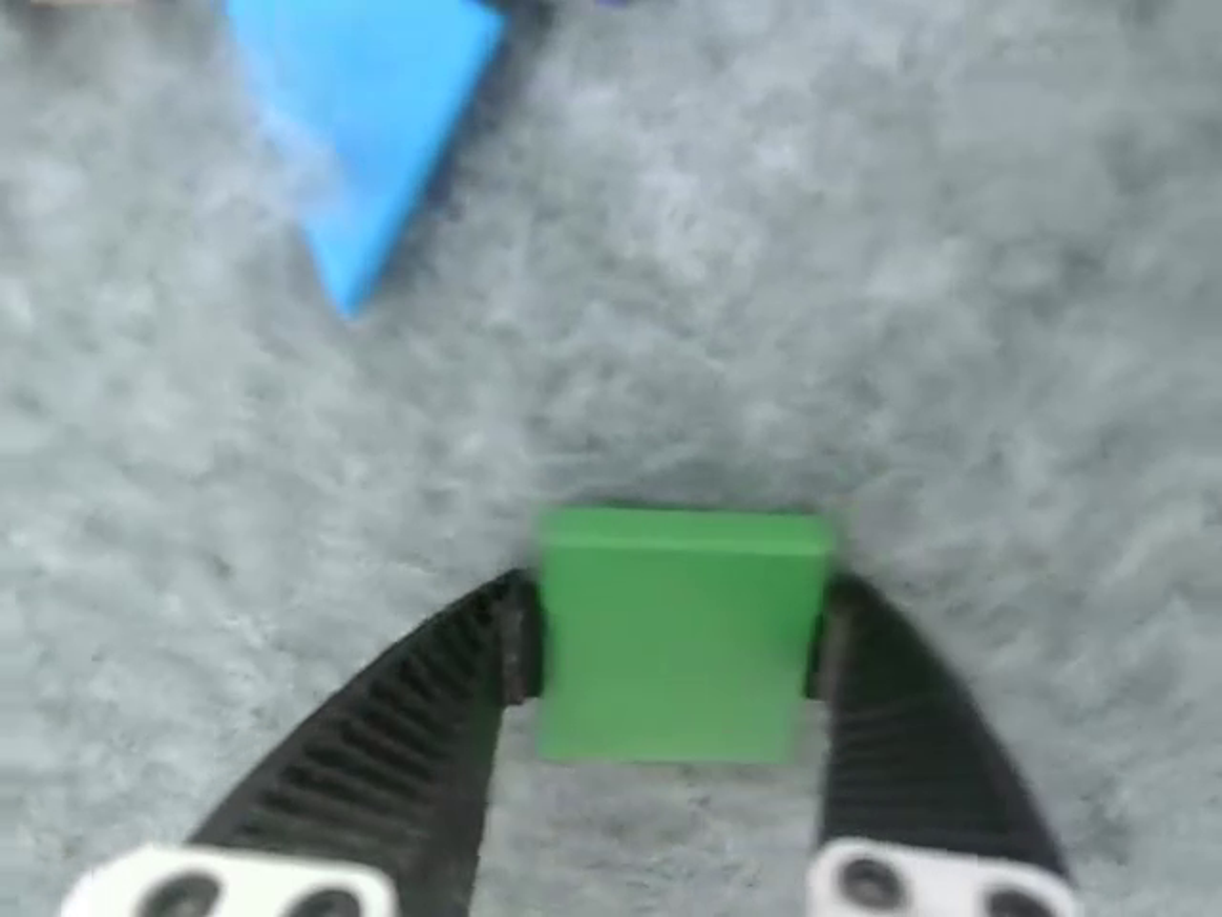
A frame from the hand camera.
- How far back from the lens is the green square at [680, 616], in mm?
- 107 millimeters from the camera.
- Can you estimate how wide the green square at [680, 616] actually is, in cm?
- Around 3.4 centimeters across.
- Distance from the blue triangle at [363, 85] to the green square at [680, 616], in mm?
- I'd say 69 millimeters.
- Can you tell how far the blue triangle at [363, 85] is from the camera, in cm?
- Estimated at 8.5 centimeters.
